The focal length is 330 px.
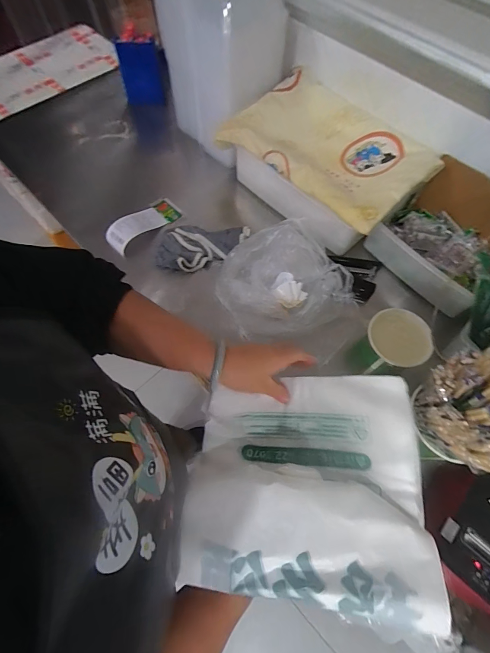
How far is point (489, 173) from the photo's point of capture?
0.60 m

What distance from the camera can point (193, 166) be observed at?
0.84 meters

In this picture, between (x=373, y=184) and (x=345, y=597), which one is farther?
(x=373, y=184)

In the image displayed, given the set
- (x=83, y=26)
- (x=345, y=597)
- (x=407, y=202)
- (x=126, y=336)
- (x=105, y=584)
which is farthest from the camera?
(x=83, y=26)

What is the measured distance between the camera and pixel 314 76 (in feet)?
2.30

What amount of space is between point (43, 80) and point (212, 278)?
0.92 meters

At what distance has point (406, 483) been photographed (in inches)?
13.55

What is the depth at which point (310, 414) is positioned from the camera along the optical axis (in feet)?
1.32

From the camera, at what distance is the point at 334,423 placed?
38.9 centimetres

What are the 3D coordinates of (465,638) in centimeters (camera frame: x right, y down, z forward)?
(28.8, 40.7, 42.7)

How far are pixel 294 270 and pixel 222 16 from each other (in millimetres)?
595

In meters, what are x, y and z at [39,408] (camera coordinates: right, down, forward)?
(-0.133, 0.053, 0.212)

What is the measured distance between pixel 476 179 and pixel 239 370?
0.60 metres

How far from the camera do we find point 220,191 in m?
0.83

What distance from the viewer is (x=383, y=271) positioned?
679 mm

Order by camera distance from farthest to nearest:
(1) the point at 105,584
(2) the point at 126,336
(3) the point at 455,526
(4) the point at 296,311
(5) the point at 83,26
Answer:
(5) the point at 83,26 → (4) the point at 296,311 → (3) the point at 455,526 → (2) the point at 126,336 → (1) the point at 105,584

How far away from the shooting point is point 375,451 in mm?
364

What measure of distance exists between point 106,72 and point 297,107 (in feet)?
1.96

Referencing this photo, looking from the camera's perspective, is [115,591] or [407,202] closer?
[115,591]

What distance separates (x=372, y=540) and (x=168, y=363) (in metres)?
0.28

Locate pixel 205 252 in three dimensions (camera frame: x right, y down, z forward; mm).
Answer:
(-82, -153, 674)

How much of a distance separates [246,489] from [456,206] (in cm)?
68.9

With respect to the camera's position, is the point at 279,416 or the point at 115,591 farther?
the point at 279,416
